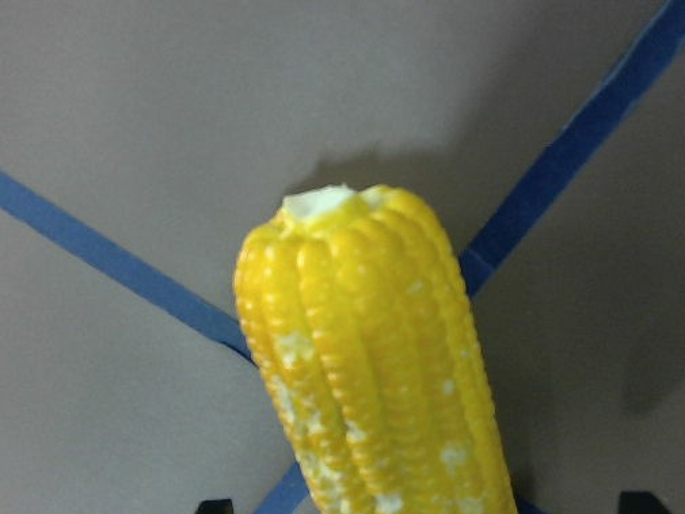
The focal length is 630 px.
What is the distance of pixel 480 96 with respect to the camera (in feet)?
0.485

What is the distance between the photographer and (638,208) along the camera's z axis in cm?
15.1

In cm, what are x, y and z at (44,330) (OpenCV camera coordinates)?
(-8.7, 2.1, 18.7)

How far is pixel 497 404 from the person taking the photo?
175 millimetres

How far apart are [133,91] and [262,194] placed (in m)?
0.039

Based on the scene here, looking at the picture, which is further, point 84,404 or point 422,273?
point 84,404

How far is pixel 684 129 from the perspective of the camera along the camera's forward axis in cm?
14.3

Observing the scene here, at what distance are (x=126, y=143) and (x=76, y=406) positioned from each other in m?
0.086

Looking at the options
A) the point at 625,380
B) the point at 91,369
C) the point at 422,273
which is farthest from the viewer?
the point at 91,369

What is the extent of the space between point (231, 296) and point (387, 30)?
80 mm

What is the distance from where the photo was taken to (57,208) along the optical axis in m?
0.172

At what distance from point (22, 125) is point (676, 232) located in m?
0.166

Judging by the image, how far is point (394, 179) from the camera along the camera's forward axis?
6.19 inches

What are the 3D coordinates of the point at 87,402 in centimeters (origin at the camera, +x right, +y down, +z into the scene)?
(-7.8, 4.4, 19.5)

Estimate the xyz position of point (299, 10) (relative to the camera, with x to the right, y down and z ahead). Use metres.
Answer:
(-0.010, -0.056, 0.147)

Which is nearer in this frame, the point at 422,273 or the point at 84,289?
the point at 422,273

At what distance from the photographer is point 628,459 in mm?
175

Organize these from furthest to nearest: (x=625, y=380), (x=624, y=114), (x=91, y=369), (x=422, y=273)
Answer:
1. (x=91, y=369)
2. (x=625, y=380)
3. (x=624, y=114)
4. (x=422, y=273)

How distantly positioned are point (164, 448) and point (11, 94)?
0.359 ft

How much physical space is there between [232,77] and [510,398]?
11.2cm

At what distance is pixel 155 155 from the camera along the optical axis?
164 millimetres

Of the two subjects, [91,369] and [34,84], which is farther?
[91,369]

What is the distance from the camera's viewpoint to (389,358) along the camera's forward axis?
0.122 metres
